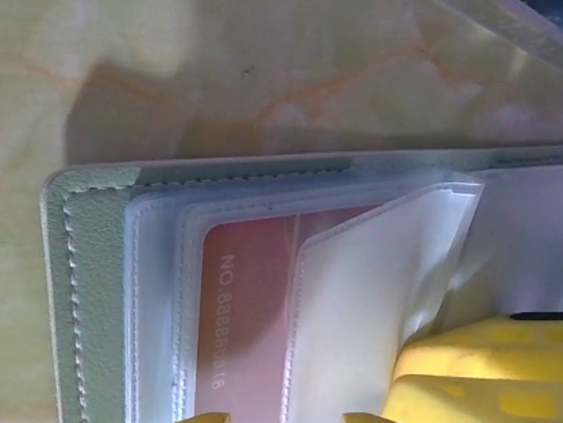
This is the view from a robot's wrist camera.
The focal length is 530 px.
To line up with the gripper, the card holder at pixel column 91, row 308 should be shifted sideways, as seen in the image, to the right.
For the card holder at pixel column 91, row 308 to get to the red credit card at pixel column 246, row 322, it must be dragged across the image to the right.
